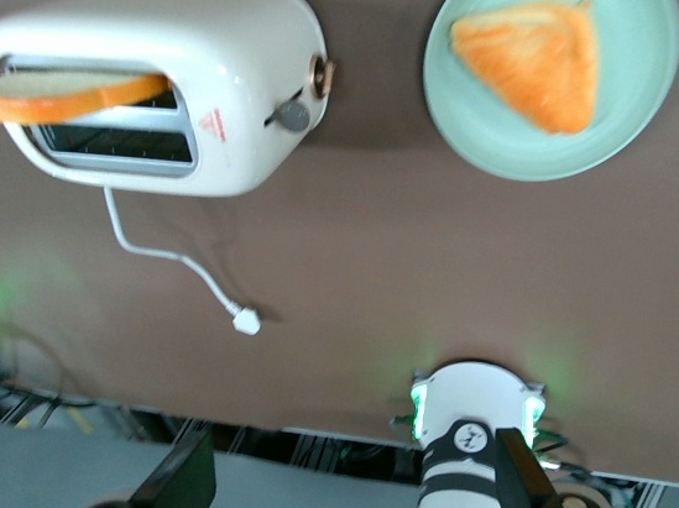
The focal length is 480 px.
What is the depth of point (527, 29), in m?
0.36
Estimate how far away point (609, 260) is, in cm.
52.0
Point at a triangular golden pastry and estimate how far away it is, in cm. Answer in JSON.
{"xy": [533, 51], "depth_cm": 36.6}
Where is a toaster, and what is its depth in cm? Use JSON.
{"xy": [236, 45], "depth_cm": 31.8}
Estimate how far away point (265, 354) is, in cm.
75.2
